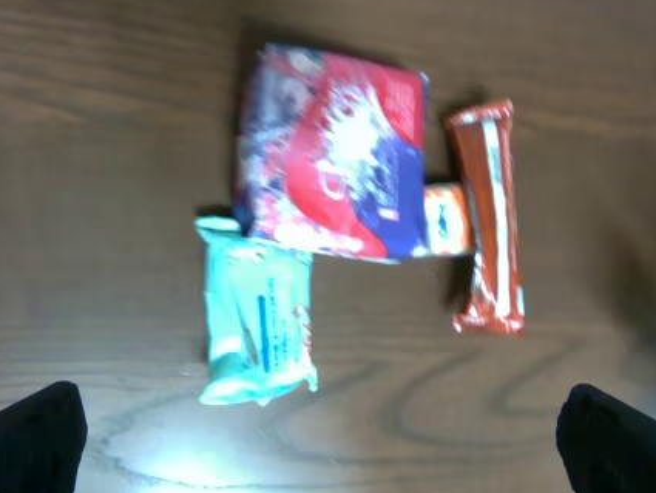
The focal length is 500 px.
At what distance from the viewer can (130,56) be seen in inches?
13.18

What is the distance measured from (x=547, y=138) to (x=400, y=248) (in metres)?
0.208

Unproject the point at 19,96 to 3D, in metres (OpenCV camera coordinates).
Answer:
(-0.198, -0.096, 0.313)

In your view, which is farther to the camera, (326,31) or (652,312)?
(652,312)

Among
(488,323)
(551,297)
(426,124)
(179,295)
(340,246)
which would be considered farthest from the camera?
(551,297)

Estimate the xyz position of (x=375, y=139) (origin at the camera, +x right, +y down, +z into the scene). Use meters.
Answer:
(0.031, -0.069, 0.322)

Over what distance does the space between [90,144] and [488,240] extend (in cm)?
28.2

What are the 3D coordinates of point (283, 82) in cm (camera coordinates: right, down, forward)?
(-2.8, -10.1, 30.5)

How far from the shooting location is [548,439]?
43.2cm

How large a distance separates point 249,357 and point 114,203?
0.135m

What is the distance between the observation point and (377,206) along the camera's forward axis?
1.036 feet

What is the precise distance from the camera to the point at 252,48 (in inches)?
14.22

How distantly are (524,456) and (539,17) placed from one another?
380mm

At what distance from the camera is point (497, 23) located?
42.8 cm

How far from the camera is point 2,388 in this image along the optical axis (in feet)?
1.006

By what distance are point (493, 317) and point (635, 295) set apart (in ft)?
0.620

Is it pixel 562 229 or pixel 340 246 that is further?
pixel 562 229

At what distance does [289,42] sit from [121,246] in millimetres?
191

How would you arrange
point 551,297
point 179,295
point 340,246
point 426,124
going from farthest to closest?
point 551,297 → point 426,124 → point 179,295 → point 340,246

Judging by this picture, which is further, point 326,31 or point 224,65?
point 326,31

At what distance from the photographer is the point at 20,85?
0.313 meters

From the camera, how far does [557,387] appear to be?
43.6 centimetres

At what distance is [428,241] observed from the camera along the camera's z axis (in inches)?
14.37
